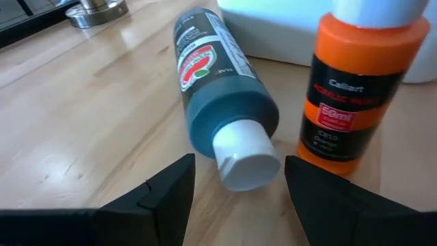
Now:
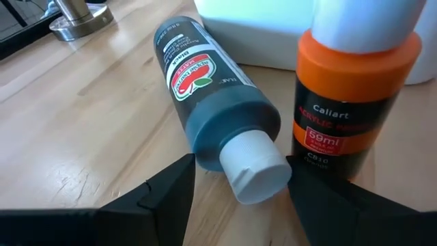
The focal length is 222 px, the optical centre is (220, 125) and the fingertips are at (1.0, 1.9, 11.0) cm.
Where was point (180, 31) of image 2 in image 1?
[193, 23]
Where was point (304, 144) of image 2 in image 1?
[316, 122]
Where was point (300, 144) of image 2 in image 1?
[311, 123]
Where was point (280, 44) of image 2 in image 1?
[290, 41]
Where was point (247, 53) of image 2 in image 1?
[260, 46]
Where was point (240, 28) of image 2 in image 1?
[255, 22]
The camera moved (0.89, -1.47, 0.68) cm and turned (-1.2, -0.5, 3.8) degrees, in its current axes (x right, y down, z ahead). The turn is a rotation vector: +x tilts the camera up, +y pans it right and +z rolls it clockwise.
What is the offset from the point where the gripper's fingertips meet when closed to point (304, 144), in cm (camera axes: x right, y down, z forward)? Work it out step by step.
In image 1: (316, 122)
Lens distortion: small
Without the rotation = (316, 122) rotated by (1.2, 0.5, -3.8) degrees = (318, 111)
Shift in y = 111 - 144 = -33 px
Pixels from centre = 111 - 125 = -14 px
Depth = (focal length · move down - pixels from centre · move ahead) / shift = (222 · (-1.47) - (-14) · 0.68) / (-33) = (-326.34 - (-9.52)) / (-33) = -316.82 / (-33) = 9.6 cm
Right of the camera = (x - centre x) · depth / focal length = (304 - 220) · 9.6 / 222 = 3.6 cm
Down from the camera = (y - centre y) · depth / focal length = (144 - 125) · 9.6 / 222 = 0.8 cm
From the fingertips = (right, down, depth) - fingertips = (3.6, 0.8, 9.6) - (1.0, 1.9, 11.0) = (2.6, -1.1, -1.4) cm
Would closing now pinch that exact spot? maybe
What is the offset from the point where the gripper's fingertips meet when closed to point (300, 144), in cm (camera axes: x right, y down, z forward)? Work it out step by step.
In image 1: (311, 123)
Lens distortion: small
Without the rotation = (311, 123) rotated by (1.2, 0.5, -3.8) degrees = (313, 112)
Shift in y = 112 - 144 = -32 px
Pixels from centre = 112 - 125 = -13 px
Depth = (focal length · move down - pixels from centre · move ahead) / shift = (222 · (-1.47) - (-13) · 0.68) / (-32) = (-326.34 - (-8.84)) / (-32) = -317.5 / (-32) = 9.9 cm
Right of the camera = (x - centre x) · depth / focal length = (300 - 220) · 9.9 / 222 = 3.6 cm
Down from the camera = (y - centre y) · depth / focal length = (144 - 125) · 9.9 / 222 = 0.8 cm
From the fingertips = (right, down, depth) - fingertips = (3.6, 0.8, 9.9) - (1.0, 1.9, 11.0) = (2.6, -1.1, -1.1) cm
Would closing now pinch that exact spot? maybe
